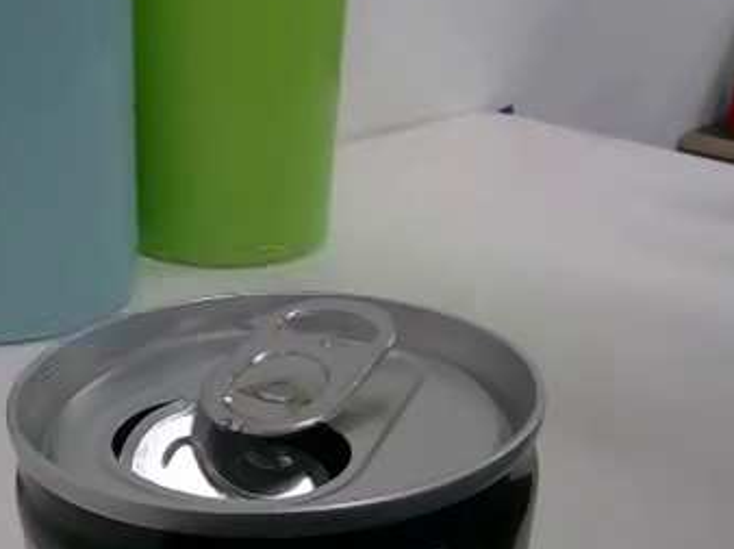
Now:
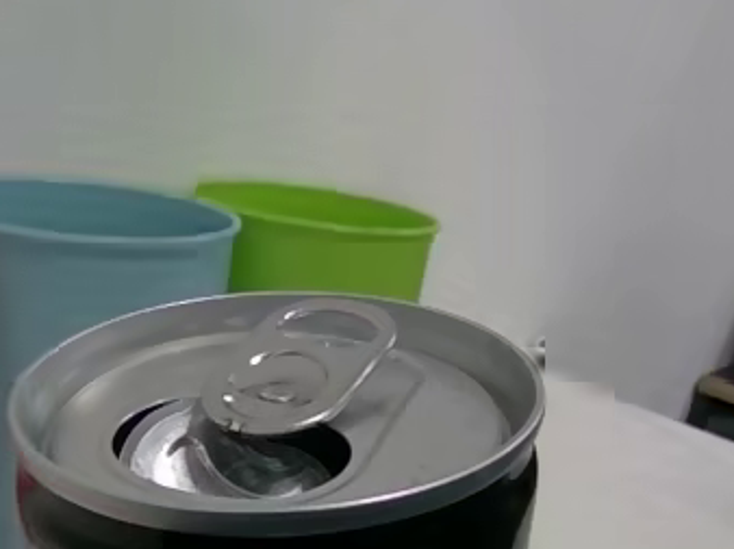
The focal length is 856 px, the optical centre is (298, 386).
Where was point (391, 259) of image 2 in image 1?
out of view
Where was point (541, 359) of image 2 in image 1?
[509, 104]
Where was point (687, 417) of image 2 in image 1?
hidden
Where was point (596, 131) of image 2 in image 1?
out of view
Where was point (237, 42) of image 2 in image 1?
out of view
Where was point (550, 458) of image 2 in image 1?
[514, 180]
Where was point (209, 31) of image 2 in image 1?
out of view
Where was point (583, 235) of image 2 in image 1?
out of view
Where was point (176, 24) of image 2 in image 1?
out of view
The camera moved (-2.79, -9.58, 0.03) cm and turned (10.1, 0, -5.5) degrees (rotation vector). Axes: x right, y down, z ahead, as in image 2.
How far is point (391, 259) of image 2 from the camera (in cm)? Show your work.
Match in image 1: out of view, so can't triangulate
Depth by eye ≈ 49.5 cm
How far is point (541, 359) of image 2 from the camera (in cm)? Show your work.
Match in image 1: (509, 104)
Lens distortion: small
Corrected for the turn = (509, 104) rotated by (-10.1, 0, 5.5) degrees = (519, 284)
Disparity in y = 284 − 359 = -75 px
Pixels from centre = 284 − 386 = -102 px
Depth = (focal length × move down − pixels from centre × move ahead) ÷ disparity = (856 × (-9.58) − (-102) × 0.03) ÷ (-75) = (-8200.48 − (-3.06)) ÷ (-75) = -8197.42 ÷ (-75) = 109.3 cm
